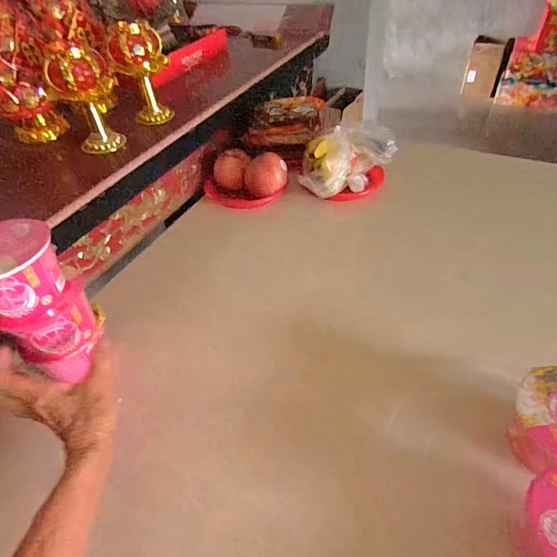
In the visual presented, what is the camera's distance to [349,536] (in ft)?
1.22

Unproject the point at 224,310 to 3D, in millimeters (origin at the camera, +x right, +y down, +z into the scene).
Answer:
(-82, 48, 597)

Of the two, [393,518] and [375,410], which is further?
[375,410]

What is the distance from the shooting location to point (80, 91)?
1.787 ft

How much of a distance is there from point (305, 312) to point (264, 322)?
0.204ft

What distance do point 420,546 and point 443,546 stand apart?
0.78 inches

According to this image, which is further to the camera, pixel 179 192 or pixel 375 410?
pixel 179 192

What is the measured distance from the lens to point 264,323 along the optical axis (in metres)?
0.57

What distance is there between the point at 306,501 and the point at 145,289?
40.5 centimetres

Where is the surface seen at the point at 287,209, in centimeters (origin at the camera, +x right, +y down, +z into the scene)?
(1.7, -12.9, 74.6)

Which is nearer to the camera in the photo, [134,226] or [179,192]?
[134,226]

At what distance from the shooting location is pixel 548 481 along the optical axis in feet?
1.07

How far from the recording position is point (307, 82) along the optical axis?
1.08m

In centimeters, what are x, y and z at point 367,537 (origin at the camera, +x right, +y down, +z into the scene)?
(8.3, 24.1, 37.0)

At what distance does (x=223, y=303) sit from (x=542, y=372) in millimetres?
414

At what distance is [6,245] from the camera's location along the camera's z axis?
391mm

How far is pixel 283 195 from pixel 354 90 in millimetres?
1605

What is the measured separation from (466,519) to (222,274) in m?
0.47

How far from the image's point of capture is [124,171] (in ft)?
1.89

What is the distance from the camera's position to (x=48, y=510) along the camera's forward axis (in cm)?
32.1

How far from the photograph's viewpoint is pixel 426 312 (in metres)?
0.56

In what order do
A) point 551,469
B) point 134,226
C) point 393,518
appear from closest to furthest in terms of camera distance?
point 551,469 < point 393,518 < point 134,226

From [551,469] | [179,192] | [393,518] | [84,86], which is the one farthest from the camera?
[179,192]
